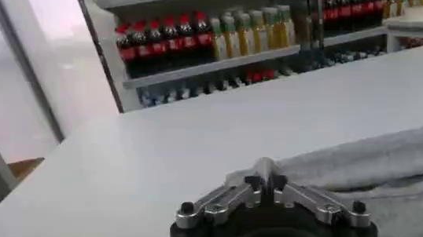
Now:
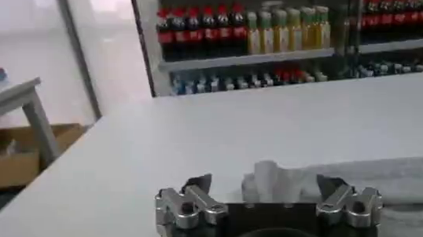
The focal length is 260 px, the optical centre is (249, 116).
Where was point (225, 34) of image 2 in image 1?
[190, 43]
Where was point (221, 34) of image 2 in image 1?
[185, 43]
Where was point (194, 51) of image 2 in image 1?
[160, 64]
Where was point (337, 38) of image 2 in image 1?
[302, 35]
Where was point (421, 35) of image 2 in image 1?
[379, 23]
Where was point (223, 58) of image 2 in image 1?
[191, 67]
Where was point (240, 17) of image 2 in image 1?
[203, 24]
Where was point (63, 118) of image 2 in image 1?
[23, 155]
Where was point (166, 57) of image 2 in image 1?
[131, 74]
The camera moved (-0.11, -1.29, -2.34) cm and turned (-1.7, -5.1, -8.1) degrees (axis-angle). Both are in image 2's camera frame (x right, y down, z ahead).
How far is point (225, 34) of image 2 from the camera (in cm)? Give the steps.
Match in image 1: (190, 43)
Lens distortion: small
With the camera's turn undone = (190, 43) rotated by (1.7, 5.1, 8.1) degrees = (225, 30)
Shift in y = 30 − 34 = -4 px, too small to triangulate
Depth by eye ≈ 126.7 cm
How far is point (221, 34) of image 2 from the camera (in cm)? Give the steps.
Match in image 1: (185, 43)
Lens distortion: small
With the camera's turn undone = (185, 43) rotated by (1.7, 5.1, 8.1) degrees = (220, 29)
Shift in y = 29 − 34 = -5 px, too small to triangulate
Depth by eye ≈ 126.4 cm
